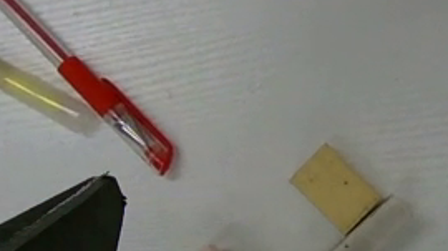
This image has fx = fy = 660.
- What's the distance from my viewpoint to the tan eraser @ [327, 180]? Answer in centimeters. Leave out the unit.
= 26.6
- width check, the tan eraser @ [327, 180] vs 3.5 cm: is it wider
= No
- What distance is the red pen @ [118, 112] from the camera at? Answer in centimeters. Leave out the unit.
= 27.6
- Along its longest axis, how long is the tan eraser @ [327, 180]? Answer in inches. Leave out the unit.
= 1.3
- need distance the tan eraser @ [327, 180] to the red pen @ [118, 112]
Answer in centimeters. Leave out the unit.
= 9.3
